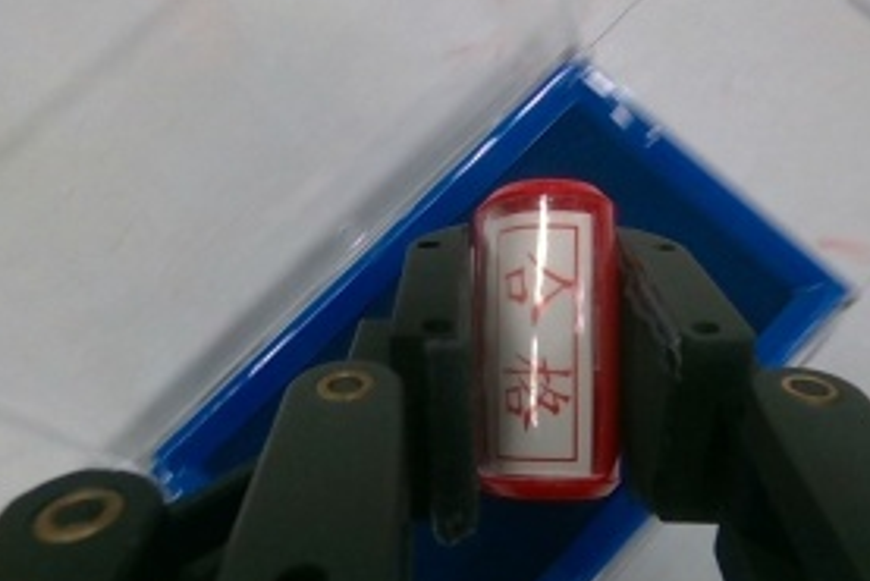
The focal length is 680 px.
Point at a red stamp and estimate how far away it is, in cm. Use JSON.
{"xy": [544, 337], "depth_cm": 10.1}
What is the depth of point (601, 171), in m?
0.156
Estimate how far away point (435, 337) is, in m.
0.085
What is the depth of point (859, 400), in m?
0.078
